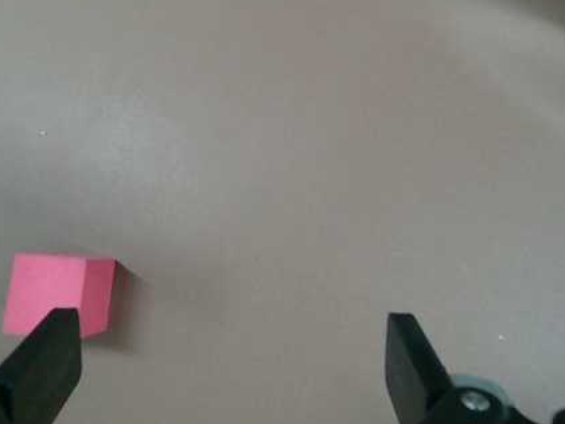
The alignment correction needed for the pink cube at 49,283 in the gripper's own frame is 154 mm left and 62 mm down.
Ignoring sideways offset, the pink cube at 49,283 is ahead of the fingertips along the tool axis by 223 mm.
